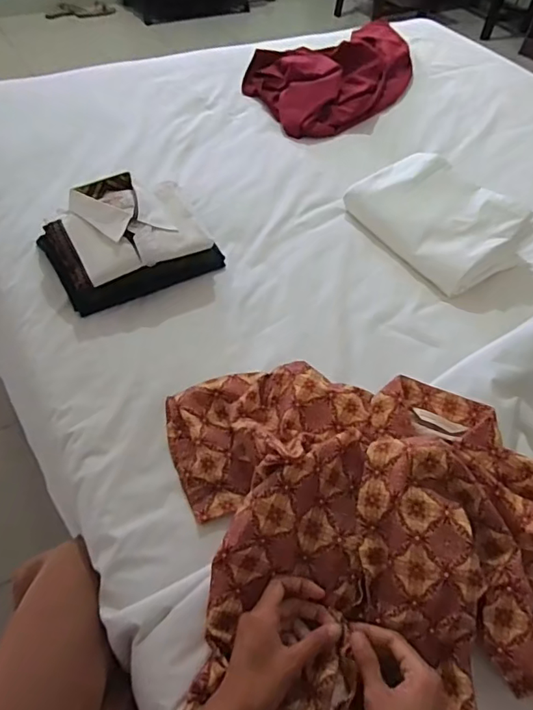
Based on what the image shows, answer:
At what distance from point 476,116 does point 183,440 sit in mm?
1085

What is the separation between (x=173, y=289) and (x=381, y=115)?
71.7 centimetres

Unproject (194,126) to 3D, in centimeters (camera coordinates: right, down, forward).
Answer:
(-15.6, -49.6, 112.0)

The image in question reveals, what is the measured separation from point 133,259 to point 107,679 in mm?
531

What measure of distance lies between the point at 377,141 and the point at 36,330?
31.56 inches

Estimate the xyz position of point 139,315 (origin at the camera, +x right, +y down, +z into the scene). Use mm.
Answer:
(-193, -61, 788)

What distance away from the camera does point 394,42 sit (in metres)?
1.393

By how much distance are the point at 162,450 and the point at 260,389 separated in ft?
0.496

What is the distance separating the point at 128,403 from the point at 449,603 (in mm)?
441

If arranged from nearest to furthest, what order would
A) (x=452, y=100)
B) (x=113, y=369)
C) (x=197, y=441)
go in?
(x=197, y=441), (x=113, y=369), (x=452, y=100)

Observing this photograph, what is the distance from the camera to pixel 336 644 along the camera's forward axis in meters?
0.510

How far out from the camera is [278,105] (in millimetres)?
1156

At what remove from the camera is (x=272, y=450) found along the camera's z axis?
1.787ft

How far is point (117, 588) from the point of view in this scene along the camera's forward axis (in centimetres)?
57.0

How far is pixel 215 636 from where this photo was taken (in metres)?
0.512

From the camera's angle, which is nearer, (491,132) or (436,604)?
(436,604)

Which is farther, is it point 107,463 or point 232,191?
point 232,191

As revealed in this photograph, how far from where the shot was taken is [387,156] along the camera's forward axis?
109.3 cm

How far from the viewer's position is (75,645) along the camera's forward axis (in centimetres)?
56.1

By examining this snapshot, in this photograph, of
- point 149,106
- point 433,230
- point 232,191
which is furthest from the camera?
point 149,106

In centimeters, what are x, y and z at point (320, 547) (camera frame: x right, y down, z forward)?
(5.7, 20.3, 54.6)

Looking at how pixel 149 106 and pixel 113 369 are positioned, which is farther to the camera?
pixel 149 106

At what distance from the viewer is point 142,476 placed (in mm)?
633
